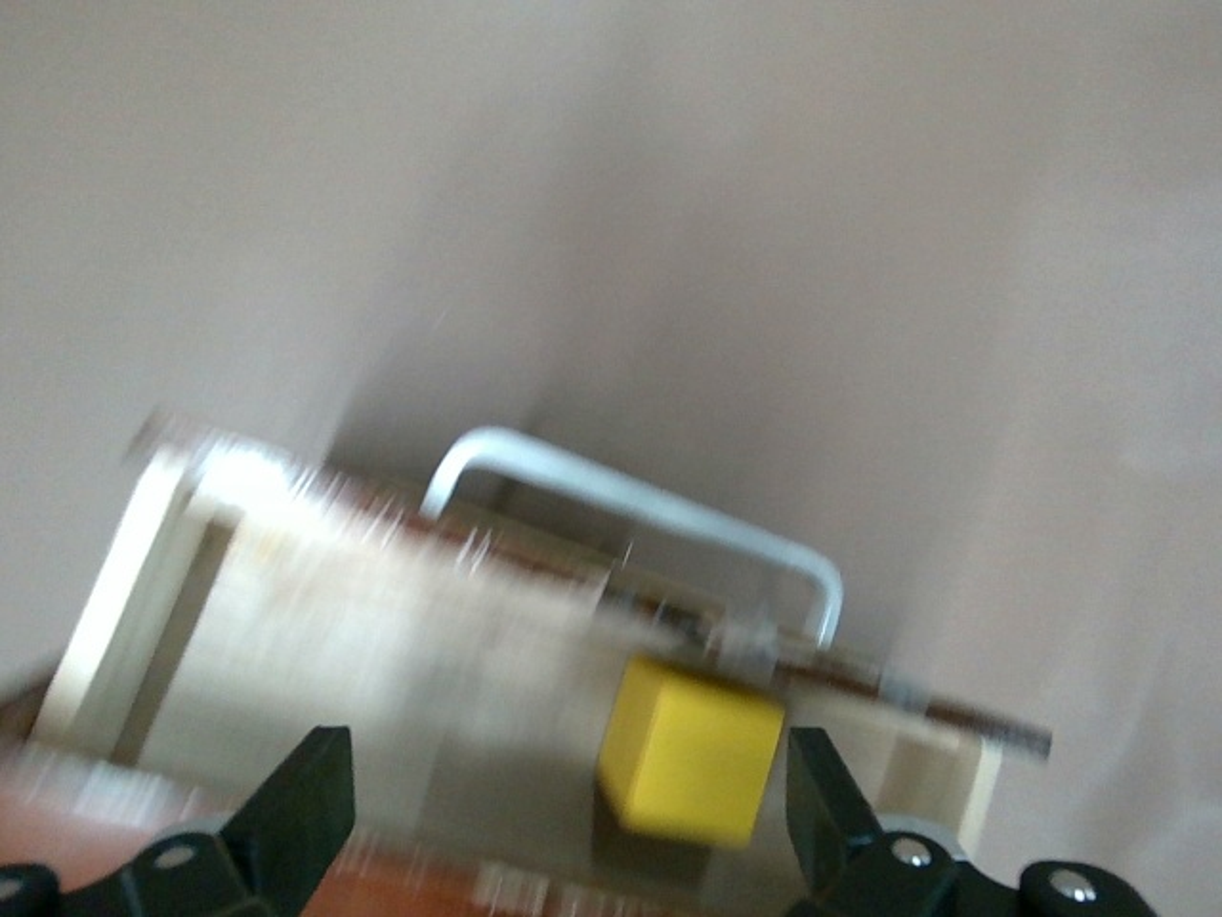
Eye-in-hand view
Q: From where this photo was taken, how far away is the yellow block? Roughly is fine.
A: About 0.26 m
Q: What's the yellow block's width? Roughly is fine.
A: About 0.06 m
